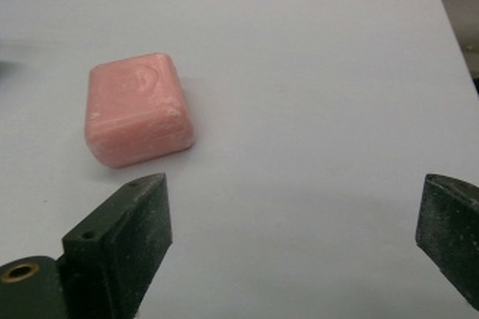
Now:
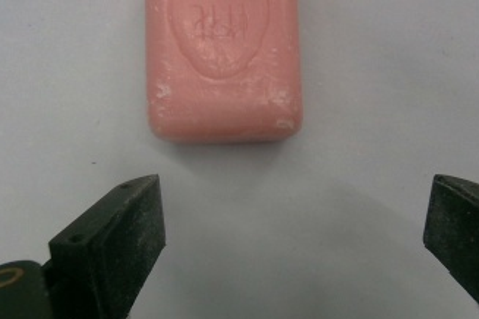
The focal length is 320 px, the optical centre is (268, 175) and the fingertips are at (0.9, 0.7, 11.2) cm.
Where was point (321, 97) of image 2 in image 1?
[210, 125]
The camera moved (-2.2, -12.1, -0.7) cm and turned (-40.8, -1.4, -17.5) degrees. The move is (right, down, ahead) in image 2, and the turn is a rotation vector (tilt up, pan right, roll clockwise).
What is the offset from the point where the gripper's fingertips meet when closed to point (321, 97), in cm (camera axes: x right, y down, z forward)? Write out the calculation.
In image 1: (210, 125)
Lens distortion: small
With the camera's turn undone = (210, 125) rotated by (40.8, 1.4, 17.5) degrees = (265, -224)
Shift in y = -224 - 97 = -321 px
Pixels from centre = -224 - 175 = -399 px
Depth = (focal length * move down - pixels from centre * move ahead) / shift = (320 * (-12.1) - (-399) * (-0.7)) / (-321) = (-3872 - 279.3) / (-321) = -4151.3 / (-321) = 12.9 cm
Right of the camera = (x - centre x) * depth / focal length = (321 - 268) * 12.9 / 320 = 2.1 cm
Down from the camera = (y - centre y) * depth / focal length = (97 - 175) * 12.9 / 320 = -3.1 cm
Offset = (right, down, depth) - fingertips = (2.1, -3.1, 12.9) - (0.9, 0.7, 11.2) = (1.2, -3.8, 1.7) cm
Between the fingers? no
